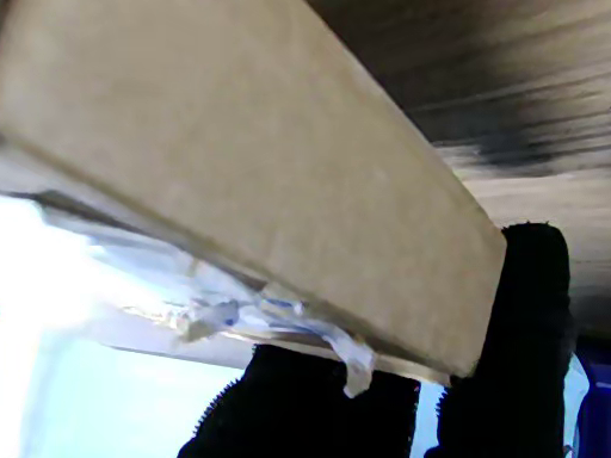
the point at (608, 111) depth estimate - 11.9 centimetres.
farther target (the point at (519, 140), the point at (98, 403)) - The point at (98, 403).
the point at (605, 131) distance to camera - 12.4 centimetres.
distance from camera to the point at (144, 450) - 85.3 centimetres.
